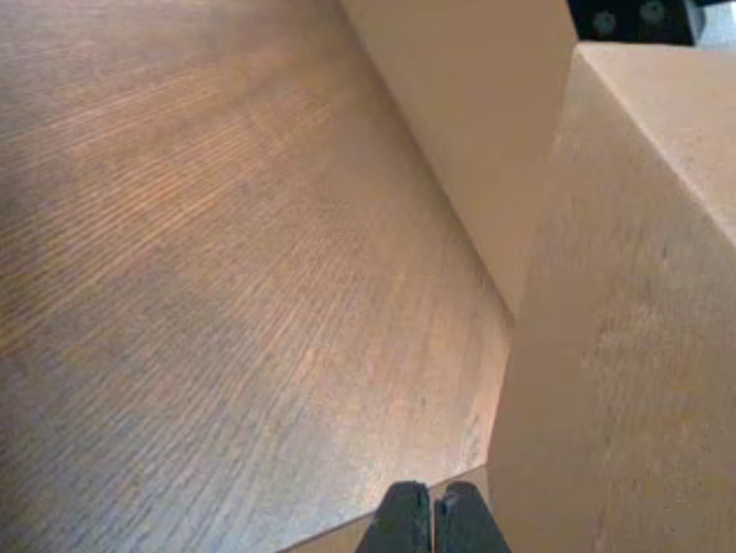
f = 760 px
Give me the range from the camera to pixel 80,10.
It's roughly 35.3 cm from the lens.
Give me the range from the camera to pixel 258,266.
It's roughly 39.7 cm from the lens.
Give me the range from the camera to pixel 409,226.
It's roughly 70.2 cm from the lens.
Give me the range from the camera to pixel 451,173.
It's roughly 93.1 cm from the lens.
Give me the range from the camera to pixel 298,442.
It's roughly 35.0 cm from the lens.
Give me the range from the camera to pixel 641,10.
It's roughly 25.7 cm from the lens.
How far away does pixel 681,31 sit from the point where this was shot?
Somewhere near 25.5 cm.
